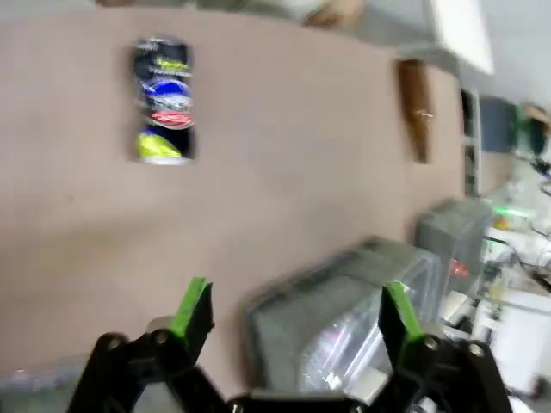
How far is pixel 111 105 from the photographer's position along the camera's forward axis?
0.240m

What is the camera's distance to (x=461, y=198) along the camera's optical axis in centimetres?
69.4

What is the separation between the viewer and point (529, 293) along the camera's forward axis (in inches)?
55.51

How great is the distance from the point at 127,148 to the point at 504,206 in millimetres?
2360

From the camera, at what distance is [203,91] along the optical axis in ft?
0.959

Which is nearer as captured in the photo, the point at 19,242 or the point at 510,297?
the point at 19,242

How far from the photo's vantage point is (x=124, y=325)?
0.265 m

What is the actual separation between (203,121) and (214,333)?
0.229m

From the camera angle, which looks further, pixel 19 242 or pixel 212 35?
pixel 212 35

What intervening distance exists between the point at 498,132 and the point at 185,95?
161.9cm

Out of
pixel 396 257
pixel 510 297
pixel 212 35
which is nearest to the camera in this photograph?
pixel 212 35

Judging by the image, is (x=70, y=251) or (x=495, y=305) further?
(x=495, y=305)

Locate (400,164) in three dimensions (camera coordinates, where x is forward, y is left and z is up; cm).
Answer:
(52.4, -22.4, 8.3)

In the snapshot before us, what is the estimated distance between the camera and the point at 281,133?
1.168 ft

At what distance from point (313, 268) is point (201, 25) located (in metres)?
0.326

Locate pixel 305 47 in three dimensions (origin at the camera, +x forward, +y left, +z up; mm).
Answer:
(362, -38, 210)

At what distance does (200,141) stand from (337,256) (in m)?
0.251

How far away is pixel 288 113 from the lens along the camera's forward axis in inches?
14.15

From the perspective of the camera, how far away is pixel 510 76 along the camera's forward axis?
7.292 ft

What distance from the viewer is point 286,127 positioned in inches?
14.15

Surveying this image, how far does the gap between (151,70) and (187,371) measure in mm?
227

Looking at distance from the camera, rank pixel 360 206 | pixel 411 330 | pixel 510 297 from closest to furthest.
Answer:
pixel 411 330, pixel 360 206, pixel 510 297

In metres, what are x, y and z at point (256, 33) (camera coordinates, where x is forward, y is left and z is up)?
(0.318, 0.022, 0.204)
